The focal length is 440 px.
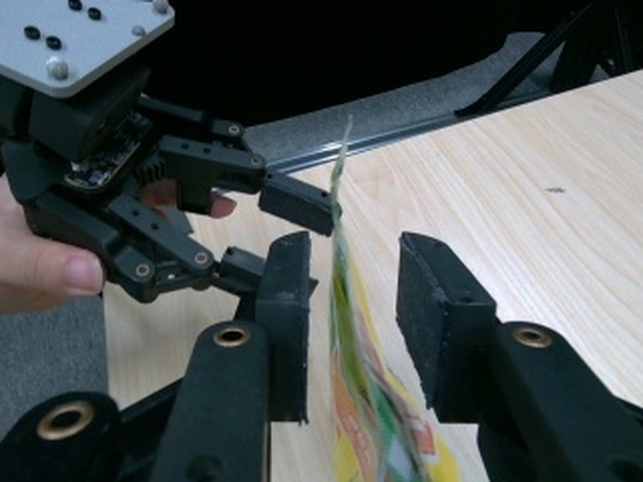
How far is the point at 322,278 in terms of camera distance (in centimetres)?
33.2

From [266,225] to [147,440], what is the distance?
30.8 cm

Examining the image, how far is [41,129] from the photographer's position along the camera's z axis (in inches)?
6.04

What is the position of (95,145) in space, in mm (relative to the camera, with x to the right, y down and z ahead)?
(-88, -37, 169)

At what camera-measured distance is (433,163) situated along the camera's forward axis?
0.399 meters

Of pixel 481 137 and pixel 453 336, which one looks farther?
pixel 481 137

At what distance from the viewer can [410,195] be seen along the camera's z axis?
1.239 ft

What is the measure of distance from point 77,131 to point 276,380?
0.401ft

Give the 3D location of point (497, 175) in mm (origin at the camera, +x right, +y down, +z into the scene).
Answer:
(155, -58, 385)

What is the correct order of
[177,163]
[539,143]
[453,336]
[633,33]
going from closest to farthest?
[453,336]
[177,163]
[539,143]
[633,33]

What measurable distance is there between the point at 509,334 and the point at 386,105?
140.3cm

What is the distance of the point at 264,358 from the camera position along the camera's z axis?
0.216 ft

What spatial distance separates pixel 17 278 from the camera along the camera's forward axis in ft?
0.600

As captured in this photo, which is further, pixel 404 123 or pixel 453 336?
pixel 404 123

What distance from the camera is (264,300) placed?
0.250ft

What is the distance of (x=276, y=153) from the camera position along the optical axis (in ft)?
4.279

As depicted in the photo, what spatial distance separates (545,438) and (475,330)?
0.086 ft
